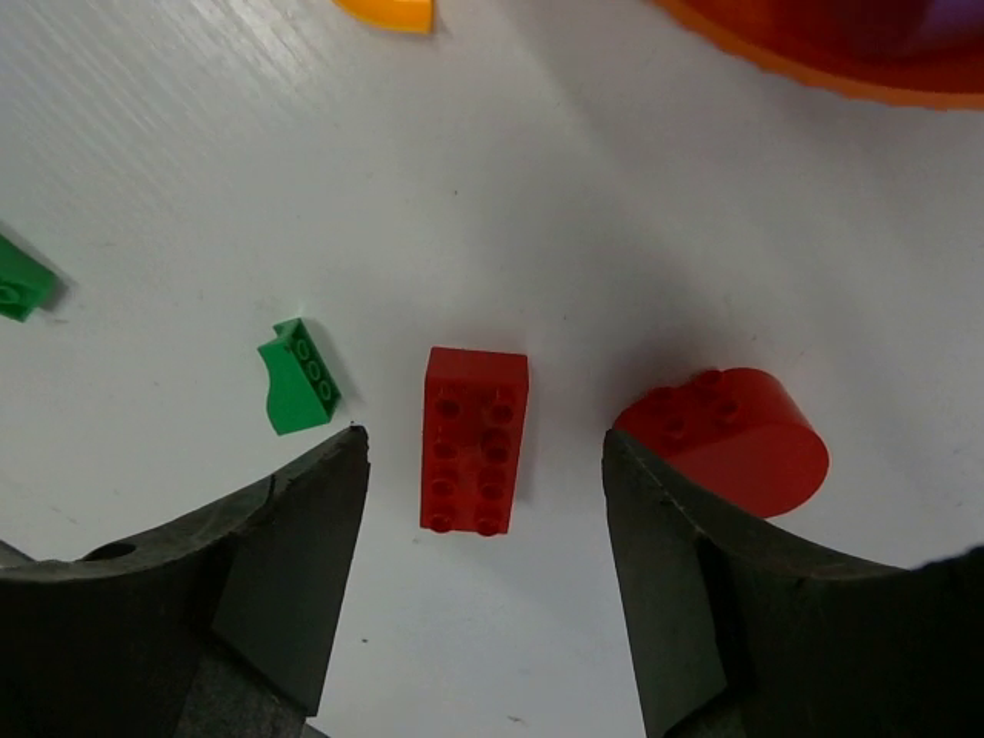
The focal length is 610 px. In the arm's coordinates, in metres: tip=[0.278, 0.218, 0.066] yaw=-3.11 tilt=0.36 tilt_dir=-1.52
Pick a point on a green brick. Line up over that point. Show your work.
Green brick: at (300, 380)
Spot straight below the gripper: (490, 340)
Offset right in the picture ≈ -0.058 m
Offset up in the picture ≈ -0.006 m
Picture right, in the arm's axes = (cos(yaw), sin(yaw)) = (cos(-3.11), sin(-3.11)) = (-1.000, -0.032)
Picture up, in the arm's axes = (-sin(yaw), cos(yaw)) = (0.032, -1.000)
Move = offset right * picture right + offset up * picture up = -0.058 * (-1.000, -0.032) + (-0.006) * (0.032, -1.000) = (0.058, 0.008) m
Goal = tip + move = (0.278, 0.218) + (0.058, 0.008) = (0.336, 0.226) m
Length of the move = sqrt(0.058^2 + 0.008^2) = 0.059 m
Lined up to begin with (within 0.02 m)? 0.059 >= 0.02, so no
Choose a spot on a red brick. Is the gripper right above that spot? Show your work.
Red brick: at (474, 440)
Spot straight below the gripper: (490, 340)
Offset right in the picture ≈ -0.005 m
Offset up in the picture ≈ -0.026 m
Picture right, in the arm's axes = (cos(yaw), sin(yaw)) = (cos(-3.11), sin(-3.11)) = (-1.000, -0.032)
Picture up, in the arm's axes = (-sin(yaw), cos(yaw)) = (0.032, -1.000)
Move = offset right * picture right + offset up * picture up = -0.005 * (-1.000, -0.032) + (-0.026) * (0.032, -1.000) = (0.004, 0.026) m
Goal = tip + move = (0.278, 0.218) + (0.004, 0.026) = (0.282, 0.244) m
Length of the move = sqrt(0.004^2 + 0.026^2) = 0.026 m
Lined up (within 0.02 m)? 0.026 >= 0.02, so no
